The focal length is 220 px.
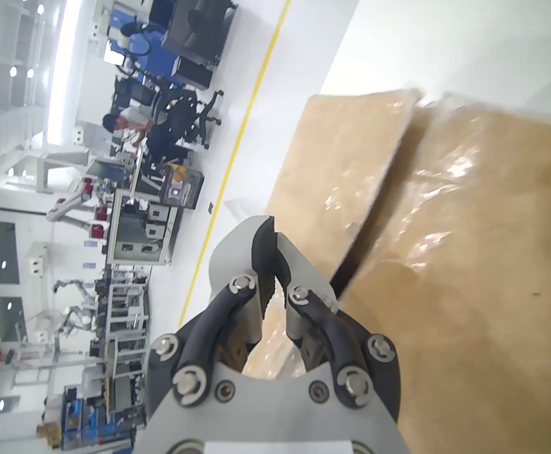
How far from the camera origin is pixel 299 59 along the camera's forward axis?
153.3cm

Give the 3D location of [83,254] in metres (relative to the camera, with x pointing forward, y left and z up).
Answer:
(5.597, 5.088, -0.728)

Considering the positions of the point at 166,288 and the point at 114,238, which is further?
the point at 166,288

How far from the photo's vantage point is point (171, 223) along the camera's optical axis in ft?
10.311

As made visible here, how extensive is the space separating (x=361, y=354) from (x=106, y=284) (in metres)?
5.835

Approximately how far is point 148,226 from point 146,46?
2487mm

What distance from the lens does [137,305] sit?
4.268 metres

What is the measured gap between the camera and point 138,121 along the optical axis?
2731 mm

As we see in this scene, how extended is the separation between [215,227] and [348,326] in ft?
7.460

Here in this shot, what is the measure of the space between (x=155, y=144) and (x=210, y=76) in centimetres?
119.6

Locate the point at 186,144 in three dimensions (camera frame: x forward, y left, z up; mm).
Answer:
(3299, 1327, 1233)

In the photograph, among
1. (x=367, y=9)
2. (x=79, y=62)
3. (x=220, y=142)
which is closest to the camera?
(x=367, y=9)

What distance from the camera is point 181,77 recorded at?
2902 millimetres

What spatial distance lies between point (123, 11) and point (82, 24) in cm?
323.1

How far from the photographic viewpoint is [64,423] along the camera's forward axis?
3.683 meters

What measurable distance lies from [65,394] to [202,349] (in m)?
6.847

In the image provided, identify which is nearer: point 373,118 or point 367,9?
point 373,118

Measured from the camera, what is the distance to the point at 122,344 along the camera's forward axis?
13.222 ft

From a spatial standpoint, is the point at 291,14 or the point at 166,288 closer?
the point at 291,14

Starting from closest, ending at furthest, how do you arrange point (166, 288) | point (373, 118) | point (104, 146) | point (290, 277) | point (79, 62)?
point (290, 277) → point (373, 118) → point (166, 288) → point (79, 62) → point (104, 146)

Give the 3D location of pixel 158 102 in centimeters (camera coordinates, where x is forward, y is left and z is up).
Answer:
(231.7, 124.1, 131.7)

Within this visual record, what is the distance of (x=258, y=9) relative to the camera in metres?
2.153

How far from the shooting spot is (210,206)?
243.6 centimetres
